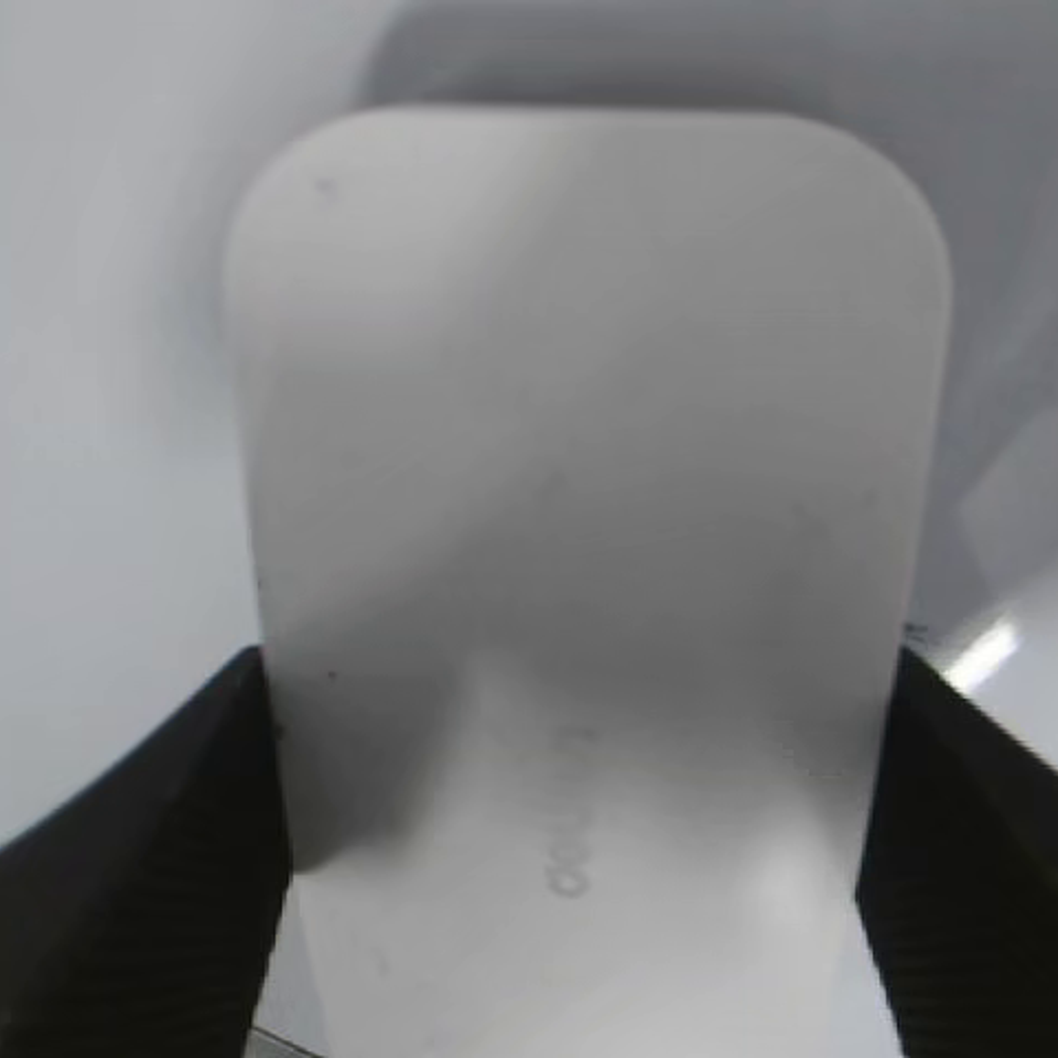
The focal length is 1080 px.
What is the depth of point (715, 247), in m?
0.092
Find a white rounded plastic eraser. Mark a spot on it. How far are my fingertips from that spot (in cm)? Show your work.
Where the fingertips would meet: at (569, 715), depth ≈ 12.1 cm
White rounded plastic eraser: at (591, 373), depth ≈ 9.6 cm
Forward = object depth - fingertip depth = 9.6 - 12.1 = -2.5 cm
Right of the fingertips ≈ 0.2 cm
Down from the fingertips ≈ -3.6 cm
Straight-line distance = √(forward² + right² + down²) = √((-2.5)² + 0.2² + (-3.6)²) = 4.4 cm
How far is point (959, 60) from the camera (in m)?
0.112
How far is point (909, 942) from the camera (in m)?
0.100
